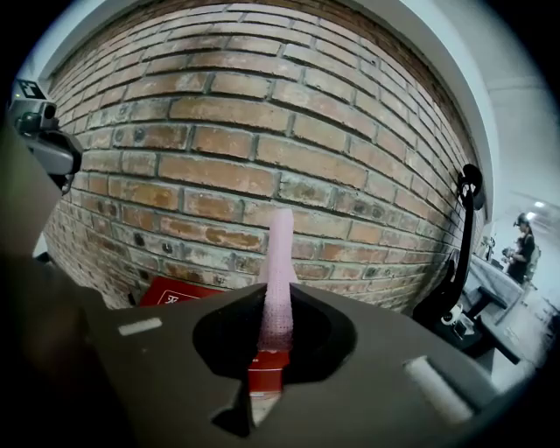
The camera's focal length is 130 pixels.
Operator: The cloth at column 280, row 263 or the box at column 175, row 293: which one is nearer the camera? Return JSON.
Robot: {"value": "cloth"}
Operator: the depth at pixel column 339, row 255, in meters? Return JSON.
Robot: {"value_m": 0.307}
Operator: How far is pixel column 160, row 239 from where the picture was taken, in meters? Return JSON.
Robot: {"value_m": 0.237}
Operator: How far off is pixel column 241, row 227 from whoever took this picture, in meters? Return JSON.
Robot: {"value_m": 0.254}
Operator: the depth at pixel column 221, row 133, in meters? Return JSON.
Robot: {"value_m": 0.200}
Operator: Please compare pixel column 385, row 273 and pixel column 218, row 235 and say which is nearer to the camera. Return JSON.
Robot: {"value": "pixel column 218, row 235"}
